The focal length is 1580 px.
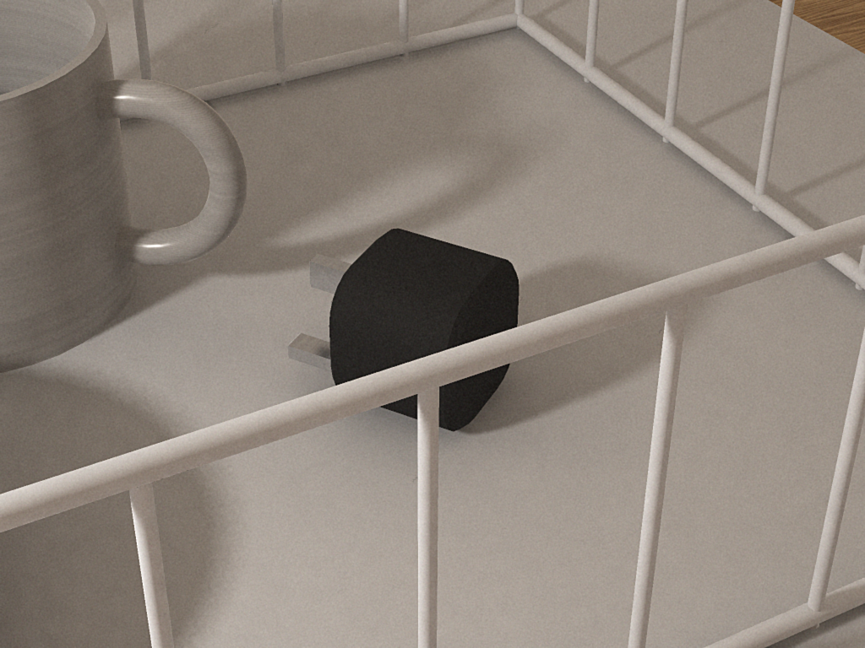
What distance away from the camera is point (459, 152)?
51.3cm

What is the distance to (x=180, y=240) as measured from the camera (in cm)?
42.5

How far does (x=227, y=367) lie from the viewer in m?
0.421

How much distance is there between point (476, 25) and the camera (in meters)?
0.575

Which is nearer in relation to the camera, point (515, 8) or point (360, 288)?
point (360, 288)

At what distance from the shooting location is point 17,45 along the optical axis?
0.451 meters

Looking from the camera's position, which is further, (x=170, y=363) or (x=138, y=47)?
(x=138, y=47)

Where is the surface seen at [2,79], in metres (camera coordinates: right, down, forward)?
(-0.124, -0.071, 0.459)

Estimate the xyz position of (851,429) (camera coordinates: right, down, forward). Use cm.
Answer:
(8.3, 2.1, 31.3)

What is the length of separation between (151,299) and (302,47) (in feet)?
0.527

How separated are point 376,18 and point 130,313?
0.199 metres

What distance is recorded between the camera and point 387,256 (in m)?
0.393

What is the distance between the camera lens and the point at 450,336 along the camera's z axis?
375 mm

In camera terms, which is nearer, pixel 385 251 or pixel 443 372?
pixel 443 372

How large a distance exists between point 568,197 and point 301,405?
10.44 inches

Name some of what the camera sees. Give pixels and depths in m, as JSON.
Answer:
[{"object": "mug", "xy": [84, 180], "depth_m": 0.407}]

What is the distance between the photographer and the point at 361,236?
472mm

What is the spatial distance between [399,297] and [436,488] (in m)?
0.125
